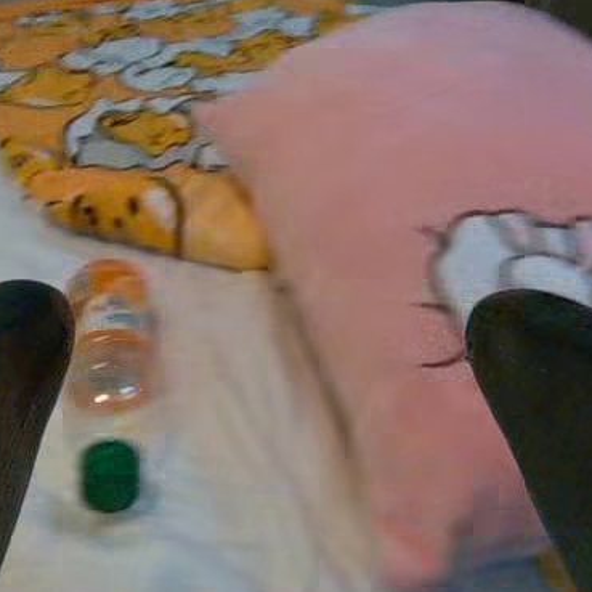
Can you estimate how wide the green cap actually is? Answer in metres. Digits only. 0.027
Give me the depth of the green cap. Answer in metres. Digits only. 0.294
